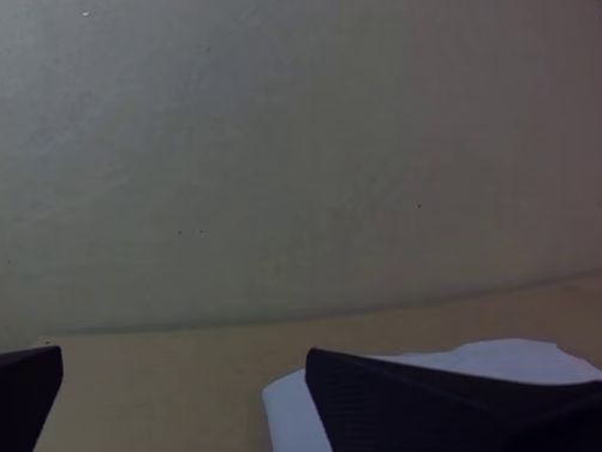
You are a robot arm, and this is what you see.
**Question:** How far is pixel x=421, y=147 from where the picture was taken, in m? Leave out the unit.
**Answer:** 0.619

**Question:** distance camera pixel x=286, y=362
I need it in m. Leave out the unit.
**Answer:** 0.420

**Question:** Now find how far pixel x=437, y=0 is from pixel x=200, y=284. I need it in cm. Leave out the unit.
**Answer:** 60.6

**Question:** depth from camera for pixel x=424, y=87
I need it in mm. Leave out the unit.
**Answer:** 612

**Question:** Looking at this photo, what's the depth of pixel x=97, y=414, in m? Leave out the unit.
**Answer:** 0.297

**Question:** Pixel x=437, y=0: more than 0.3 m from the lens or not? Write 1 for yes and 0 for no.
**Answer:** 1

